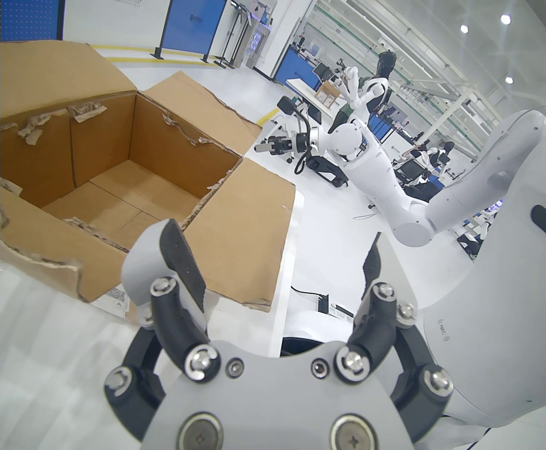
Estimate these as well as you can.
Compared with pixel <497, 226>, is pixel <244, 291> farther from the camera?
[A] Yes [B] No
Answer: B
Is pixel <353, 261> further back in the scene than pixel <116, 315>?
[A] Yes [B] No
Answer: A
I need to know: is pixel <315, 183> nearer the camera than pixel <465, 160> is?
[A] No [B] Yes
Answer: B
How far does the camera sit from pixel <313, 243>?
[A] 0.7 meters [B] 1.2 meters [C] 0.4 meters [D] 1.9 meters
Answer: D
